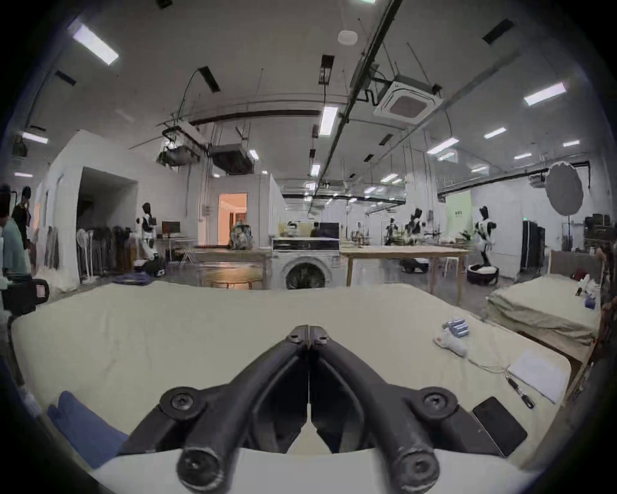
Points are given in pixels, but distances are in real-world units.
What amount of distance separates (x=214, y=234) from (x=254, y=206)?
1850 millimetres

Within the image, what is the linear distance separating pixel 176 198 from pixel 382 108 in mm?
6492

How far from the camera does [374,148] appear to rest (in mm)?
7863

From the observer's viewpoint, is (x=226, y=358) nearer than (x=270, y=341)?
Yes

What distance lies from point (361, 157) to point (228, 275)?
951.2cm

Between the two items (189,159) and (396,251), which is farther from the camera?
(189,159)

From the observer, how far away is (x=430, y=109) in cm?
222.6

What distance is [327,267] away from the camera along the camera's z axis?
158.0cm

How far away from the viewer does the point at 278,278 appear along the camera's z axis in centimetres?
157.0

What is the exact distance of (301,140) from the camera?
7.451 metres

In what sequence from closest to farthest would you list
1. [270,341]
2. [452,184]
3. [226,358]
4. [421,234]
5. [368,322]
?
[226,358]
[270,341]
[368,322]
[421,234]
[452,184]

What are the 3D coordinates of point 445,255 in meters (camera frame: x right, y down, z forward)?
(1.507, 0.097, 1.644)

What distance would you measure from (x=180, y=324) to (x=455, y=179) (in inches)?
452.73

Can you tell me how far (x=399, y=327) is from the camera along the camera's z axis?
57.3 centimetres

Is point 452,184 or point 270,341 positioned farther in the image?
point 452,184

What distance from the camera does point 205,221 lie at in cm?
595.1

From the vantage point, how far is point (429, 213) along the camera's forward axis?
5.746 meters

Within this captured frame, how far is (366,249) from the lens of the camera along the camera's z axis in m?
1.809

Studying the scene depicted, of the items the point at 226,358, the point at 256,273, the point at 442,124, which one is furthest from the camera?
the point at 442,124

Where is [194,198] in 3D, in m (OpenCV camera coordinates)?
(-3.944, -1.689, 5.409)

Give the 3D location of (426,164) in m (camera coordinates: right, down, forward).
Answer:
(4.595, -3.198, 5.659)

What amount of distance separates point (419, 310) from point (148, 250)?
437.7 centimetres

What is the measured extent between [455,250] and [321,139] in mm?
7524
